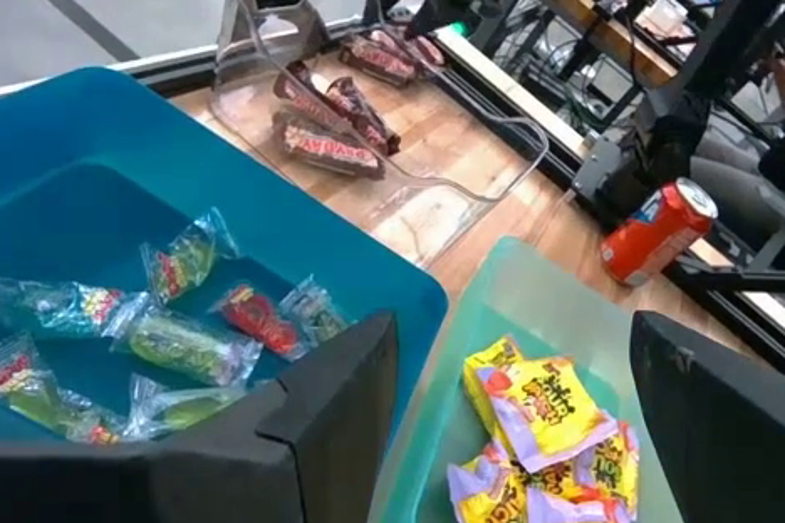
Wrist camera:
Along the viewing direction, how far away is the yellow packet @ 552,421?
Somewhere near 37.5 centimetres.

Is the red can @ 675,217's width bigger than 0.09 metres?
No

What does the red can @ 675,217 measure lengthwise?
It comes to about 12.9 centimetres.

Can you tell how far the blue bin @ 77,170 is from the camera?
Depth: 33.6 centimetres.

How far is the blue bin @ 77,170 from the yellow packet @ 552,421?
My estimate is 34.8 centimetres.

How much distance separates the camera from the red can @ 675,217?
About 54.6 centimetres.

